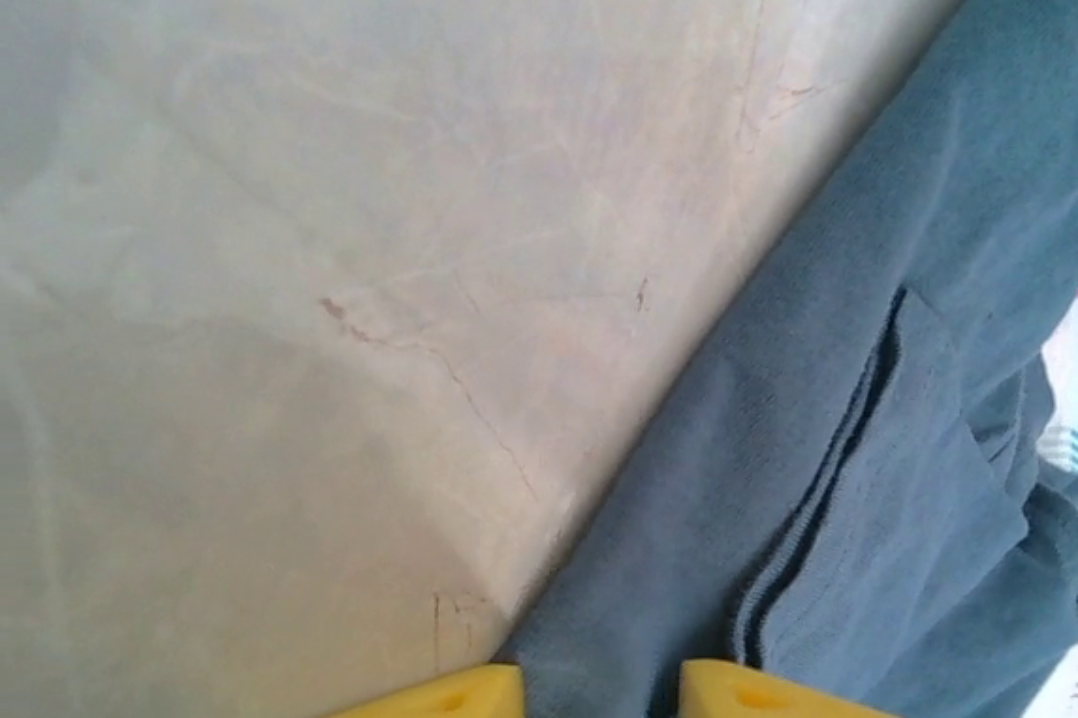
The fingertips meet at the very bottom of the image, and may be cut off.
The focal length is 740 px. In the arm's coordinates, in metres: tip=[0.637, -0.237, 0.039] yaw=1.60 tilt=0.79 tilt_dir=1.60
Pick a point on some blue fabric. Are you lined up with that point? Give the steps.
Blue fabric: pixel (834, 515)
Spot straight below the gripper: (588, 692)
Offset right in the image ≈ 0.049 m
Offset up in the image ≈ 0.007 m
Image right, in the arm's axes = (cos(yaw), sin(yaw)) = (cos(1.60), sin(1.60)) = (-0.029, 1.000)
Image up, in the arm's axes = (-sin(yaw), cos(yaw)) = (-1.000, -0.029)
Move = offset right × image right + offset up × image up = 0.049 × (-0.029, 1.000) + 0.007 × (-1.000, -0.029) = (-0.008, 0.049) m
Goal = tip + move = (0.637, -0.237) + (-0.008, 0.049) = (0.629, -0.188) m
Length of the move = √((-0.008)² + 0.049²) = 0.050 m
Lined up (within 0.02 m)? 0.050 ≥ 0.02, so no
